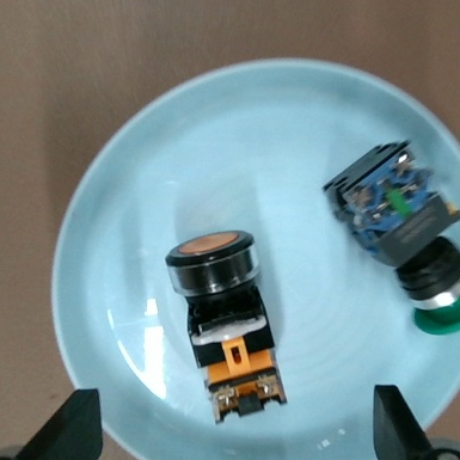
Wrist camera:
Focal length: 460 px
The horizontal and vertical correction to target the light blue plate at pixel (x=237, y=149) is 0.3 cm to the left and 8.9 cm up.
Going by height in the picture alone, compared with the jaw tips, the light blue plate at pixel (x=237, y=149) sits higher.
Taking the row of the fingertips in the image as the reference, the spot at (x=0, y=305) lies above it.
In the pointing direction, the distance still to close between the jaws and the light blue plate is 3.6 cm.
